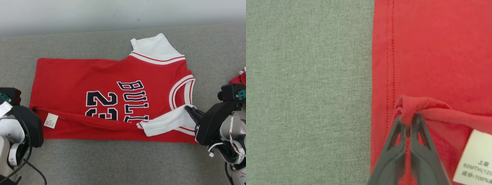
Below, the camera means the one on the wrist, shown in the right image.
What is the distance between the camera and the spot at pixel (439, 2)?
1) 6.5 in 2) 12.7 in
1) 6.5 in
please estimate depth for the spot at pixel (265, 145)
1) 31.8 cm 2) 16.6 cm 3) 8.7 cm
2) 16.6 cm
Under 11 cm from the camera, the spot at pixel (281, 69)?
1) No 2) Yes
1) No
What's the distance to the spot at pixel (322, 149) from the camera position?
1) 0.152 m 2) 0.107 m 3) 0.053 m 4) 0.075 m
1) 0.152 m
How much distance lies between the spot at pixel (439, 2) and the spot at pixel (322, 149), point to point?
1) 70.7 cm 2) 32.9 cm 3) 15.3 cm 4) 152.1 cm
3) 15.3 cm
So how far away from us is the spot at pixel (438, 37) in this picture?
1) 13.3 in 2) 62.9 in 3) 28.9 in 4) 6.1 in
4) 6.1 in
